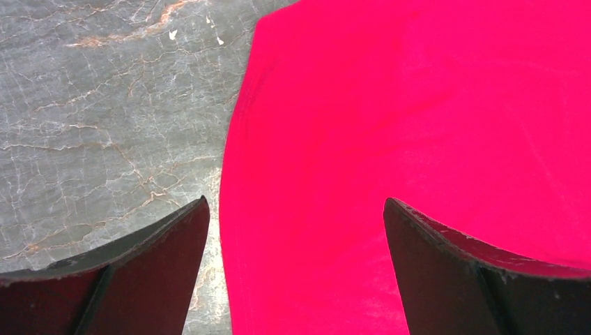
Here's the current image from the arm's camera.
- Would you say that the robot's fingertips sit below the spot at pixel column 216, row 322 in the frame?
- Nope.
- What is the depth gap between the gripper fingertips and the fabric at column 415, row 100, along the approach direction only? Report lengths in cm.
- The along-axis distance from the fingertips to the fabric at column 415, row 100 works out to 18.6 centimeters.
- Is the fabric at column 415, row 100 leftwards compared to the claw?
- nope
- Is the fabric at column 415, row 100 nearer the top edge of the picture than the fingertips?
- Yep.
